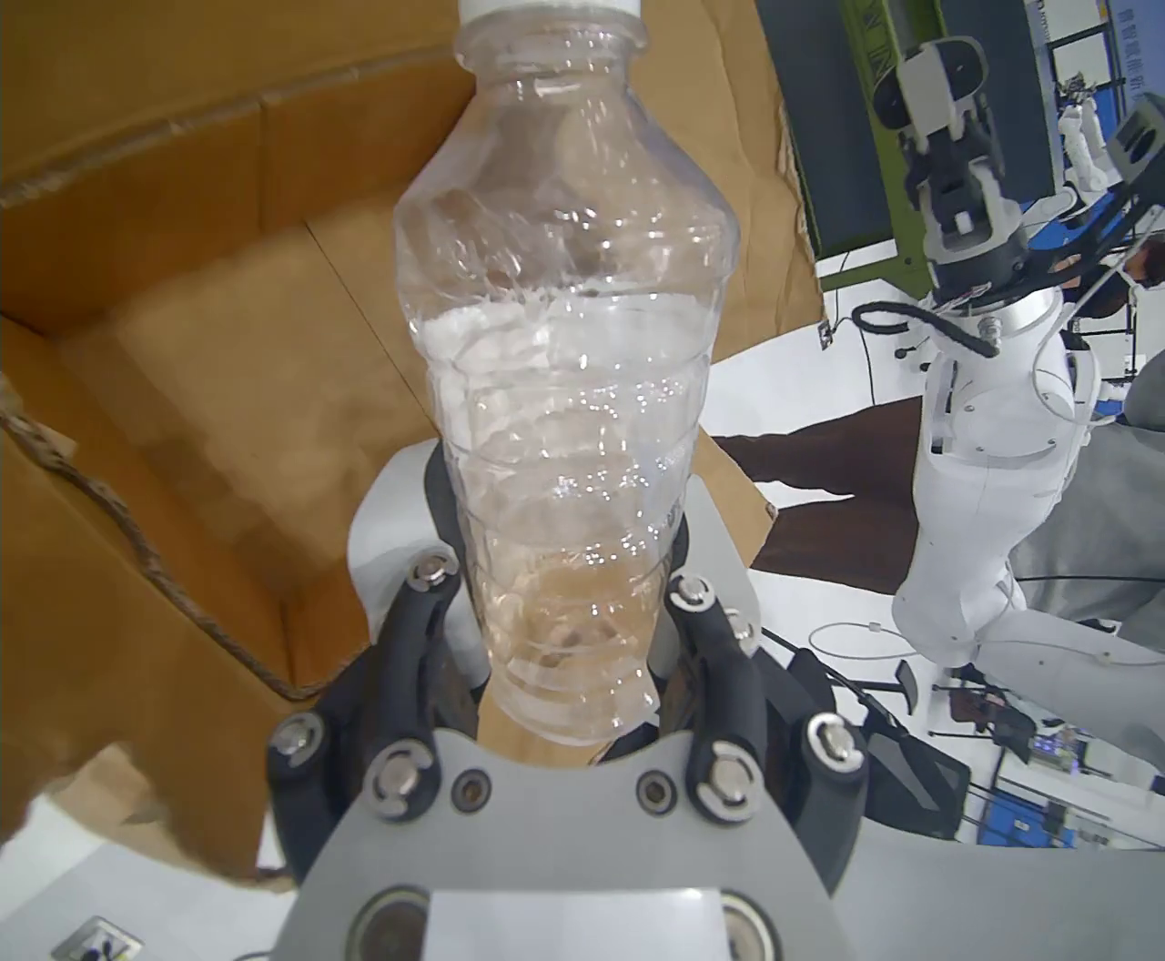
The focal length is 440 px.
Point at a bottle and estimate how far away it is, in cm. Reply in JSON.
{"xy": [568, 251], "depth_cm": 7.1}
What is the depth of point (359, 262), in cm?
33.8
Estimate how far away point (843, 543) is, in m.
0.782
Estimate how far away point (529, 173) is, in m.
0.070
